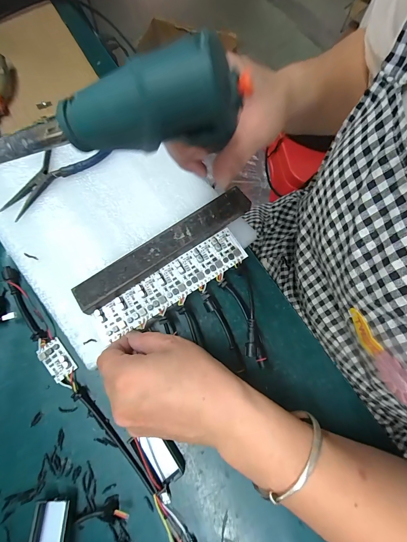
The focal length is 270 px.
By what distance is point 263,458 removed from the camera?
0.174m

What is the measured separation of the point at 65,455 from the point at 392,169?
353 millimetres

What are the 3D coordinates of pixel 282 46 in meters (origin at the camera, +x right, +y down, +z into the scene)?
(0.437, -1.237, 1.479)

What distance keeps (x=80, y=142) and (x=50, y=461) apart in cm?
28.0

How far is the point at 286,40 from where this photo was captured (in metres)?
1.470

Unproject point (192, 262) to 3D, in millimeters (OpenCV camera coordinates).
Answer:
(-12, -9, 291)

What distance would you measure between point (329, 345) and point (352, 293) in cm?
9.3

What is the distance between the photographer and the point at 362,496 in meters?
0.169

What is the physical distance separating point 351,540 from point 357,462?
43mm

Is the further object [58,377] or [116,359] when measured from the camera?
[58,377]

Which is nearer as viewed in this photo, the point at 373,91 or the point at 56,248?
the point at 373,91

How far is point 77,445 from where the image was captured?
0.841 feet

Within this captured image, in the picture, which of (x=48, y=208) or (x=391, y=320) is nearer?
(x=391, y=320)

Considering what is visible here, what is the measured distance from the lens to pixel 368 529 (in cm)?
16.5

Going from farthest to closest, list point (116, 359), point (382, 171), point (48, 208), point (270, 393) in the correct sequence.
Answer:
1. point (48, 208)
2. point (270, 393)
3. point (116, 359)
4. point (382, 171)

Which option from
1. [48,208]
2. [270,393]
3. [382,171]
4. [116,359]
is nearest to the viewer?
[382,171]

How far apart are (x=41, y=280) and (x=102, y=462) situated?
18.9cm

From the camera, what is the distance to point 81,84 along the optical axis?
1.768 ft

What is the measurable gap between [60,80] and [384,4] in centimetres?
51.0

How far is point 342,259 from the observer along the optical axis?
0.200 metres

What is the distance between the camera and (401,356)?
166mm

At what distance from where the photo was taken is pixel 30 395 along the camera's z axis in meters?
0.267

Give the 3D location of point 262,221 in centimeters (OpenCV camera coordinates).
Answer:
(10.1, -8.4, 45.3)
